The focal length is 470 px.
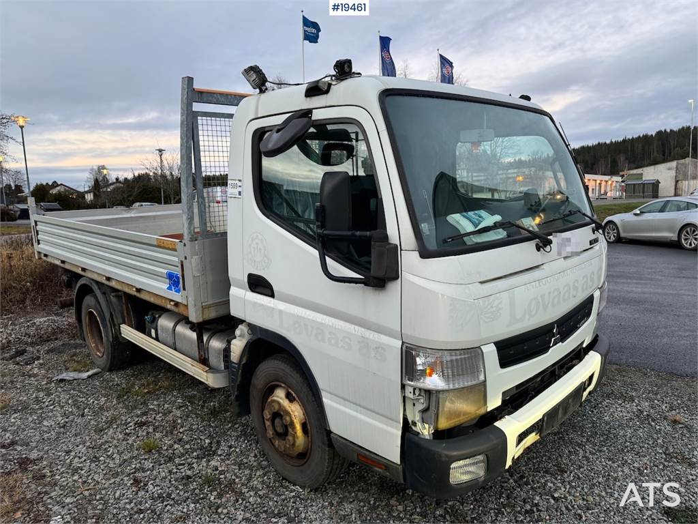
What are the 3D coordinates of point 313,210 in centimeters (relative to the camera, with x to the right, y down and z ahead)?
(-20, -29, 263)

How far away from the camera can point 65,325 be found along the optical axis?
6875mm

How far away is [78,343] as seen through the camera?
6.19 meters

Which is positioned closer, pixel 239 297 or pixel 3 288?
pixel 239 297

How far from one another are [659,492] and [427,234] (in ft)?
7.71

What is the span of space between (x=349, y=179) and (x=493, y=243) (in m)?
0.78

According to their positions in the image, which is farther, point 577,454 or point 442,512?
point 577,454

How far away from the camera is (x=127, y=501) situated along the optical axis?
9.95 feet

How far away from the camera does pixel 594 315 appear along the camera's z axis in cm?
315

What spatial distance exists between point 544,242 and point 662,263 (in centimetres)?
1026

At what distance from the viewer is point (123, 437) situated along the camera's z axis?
3785 millimetres

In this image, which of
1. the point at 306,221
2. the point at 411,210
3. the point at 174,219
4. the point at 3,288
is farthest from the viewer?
the point at 3,288

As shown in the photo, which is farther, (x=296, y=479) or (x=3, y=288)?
(x=3, y=288)

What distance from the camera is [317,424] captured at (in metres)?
2.77

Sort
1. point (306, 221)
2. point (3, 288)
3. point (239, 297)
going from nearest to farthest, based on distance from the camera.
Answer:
point (306, 221) → point (239, 297) → point (3, 288)

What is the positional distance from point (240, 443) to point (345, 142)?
8.12ft

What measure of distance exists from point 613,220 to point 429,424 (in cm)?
1446

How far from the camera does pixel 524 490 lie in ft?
9.71

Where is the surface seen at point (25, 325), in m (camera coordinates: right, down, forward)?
(-4.81, 0.94, 6.96)

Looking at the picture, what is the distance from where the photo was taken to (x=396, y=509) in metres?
2.82

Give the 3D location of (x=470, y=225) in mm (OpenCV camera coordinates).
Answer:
(609, -183, 2344)

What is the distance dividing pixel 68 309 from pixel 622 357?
26.3 ft

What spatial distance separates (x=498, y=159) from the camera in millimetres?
2777
